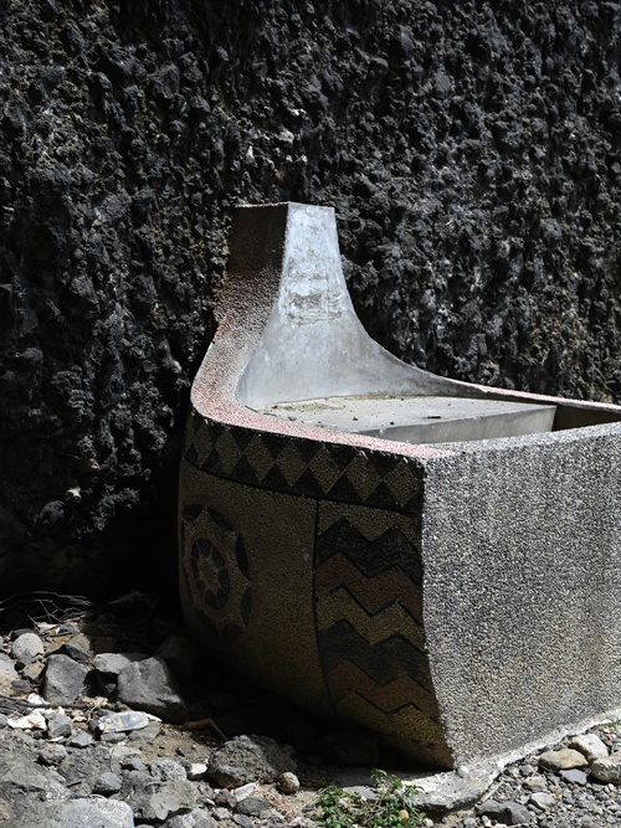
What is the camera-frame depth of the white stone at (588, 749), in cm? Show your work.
Opposite edges: (575, 735), (605, 757)
Actual size across the view ≈ 9.9 cm
Size in pixels = √((605 - 575)² + (757 - 735)²) = 37 px
Focal length ≈ 1080 px
Depth = focal length · actual size / size in pixels = 1080 · 9.9 / 37 = 289.0 cm
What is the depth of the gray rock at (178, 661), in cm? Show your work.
Opposite edges: (161, 643), (192, 677)
Actual size across the view ≈ 13.0 cm
Size in pixels = √((192 - 161)² + (677 - 643)²) = 46 px
Depth = focal length · actual size / size in pixels = 1080 · 13.0 / 46 = 305.2 cm
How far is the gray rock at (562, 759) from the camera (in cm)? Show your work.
Opposite edges: (537, 763), (584, 756)
Actual size across the view ≈ 12.4 cm
Size in pixels = √((584 - 537)² + (763 - 756)²) = 48 px
Depth = focal length · actual size / size in pixels = 1080 · 12.4 / 48 = 279.0 cm
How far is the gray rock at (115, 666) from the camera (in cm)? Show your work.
Opposite edges: (94, 656), (143, 658)
Actual size across the view ≈ 13.6 cm
Size in pixels = √((143 - 94)² + (658 - 656)²) = 49 px
Depth = focal length · actual size / size in pixels = 1080 · 13.6 / 49 = 299.8 cm
